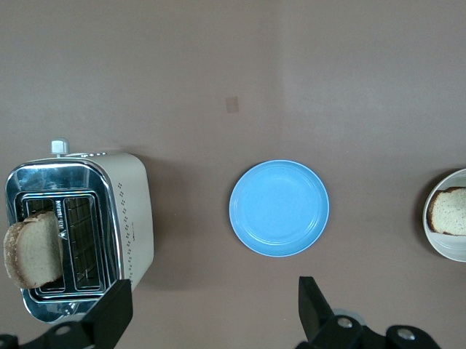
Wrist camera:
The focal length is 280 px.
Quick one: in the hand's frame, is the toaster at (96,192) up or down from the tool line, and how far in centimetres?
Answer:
up 2.2
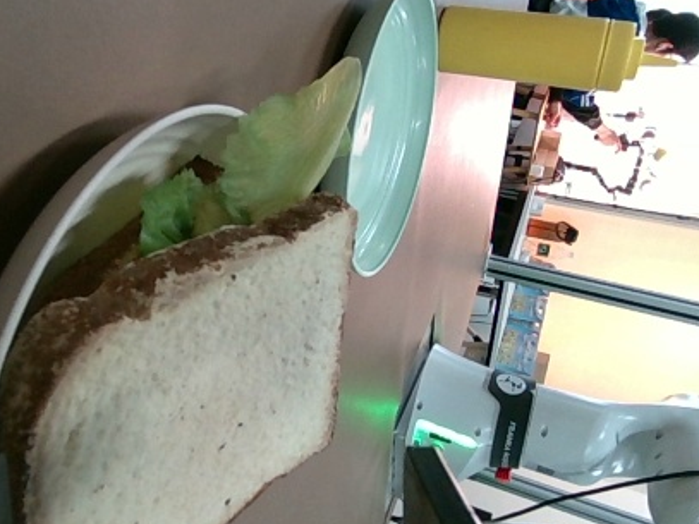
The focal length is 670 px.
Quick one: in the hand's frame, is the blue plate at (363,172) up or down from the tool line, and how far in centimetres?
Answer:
up 6.1
